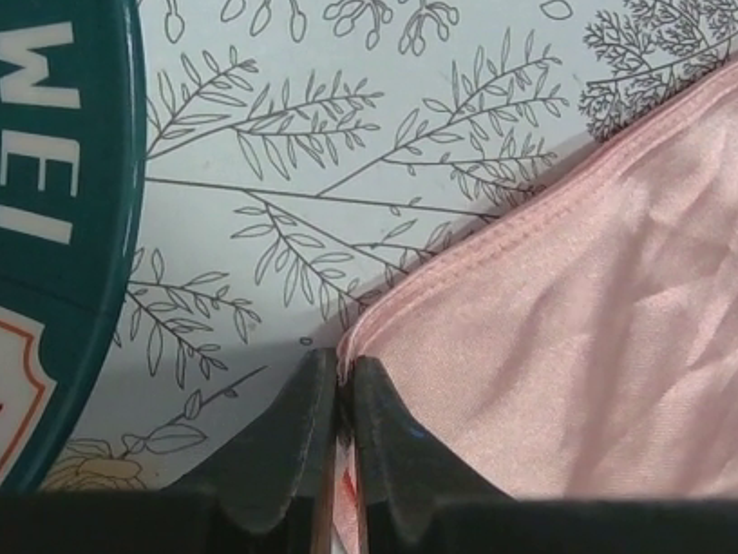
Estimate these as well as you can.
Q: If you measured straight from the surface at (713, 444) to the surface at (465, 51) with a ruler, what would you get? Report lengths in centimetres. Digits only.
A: 15.9
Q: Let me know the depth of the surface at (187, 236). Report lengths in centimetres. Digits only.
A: 13.4
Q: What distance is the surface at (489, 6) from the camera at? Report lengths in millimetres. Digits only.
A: 155
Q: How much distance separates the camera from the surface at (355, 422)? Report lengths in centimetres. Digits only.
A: 10.3
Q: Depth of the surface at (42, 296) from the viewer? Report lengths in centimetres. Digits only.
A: 10.5
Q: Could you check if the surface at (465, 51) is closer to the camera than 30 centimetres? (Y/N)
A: Y
